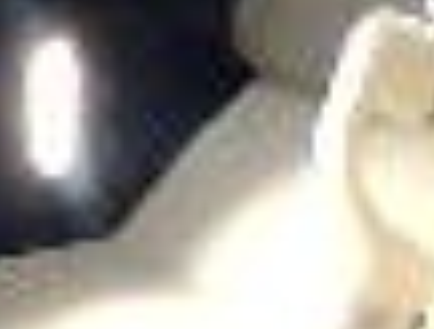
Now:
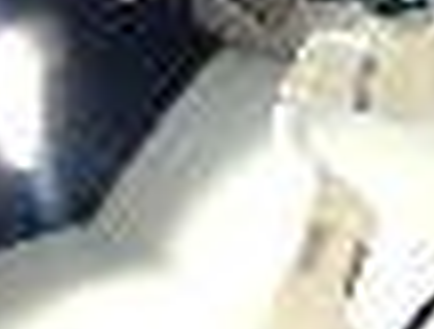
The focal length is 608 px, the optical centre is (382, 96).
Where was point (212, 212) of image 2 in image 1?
[238, 235]
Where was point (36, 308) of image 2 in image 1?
[55, 316]
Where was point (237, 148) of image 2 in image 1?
[268, 174]
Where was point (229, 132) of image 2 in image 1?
[261, 158]
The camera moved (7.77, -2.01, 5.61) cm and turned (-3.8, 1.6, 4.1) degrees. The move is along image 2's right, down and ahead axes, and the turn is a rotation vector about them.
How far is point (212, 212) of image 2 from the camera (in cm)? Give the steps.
Match in image 1: (238, 235)
Lens distortion: too large to triangulate
Depth by eye ~ 279.2 cm
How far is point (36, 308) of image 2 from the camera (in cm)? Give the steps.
Match in image 1: (55, 316)
Lens distortion: too large to triangulate
Depth by eye ~ 229.0 cm
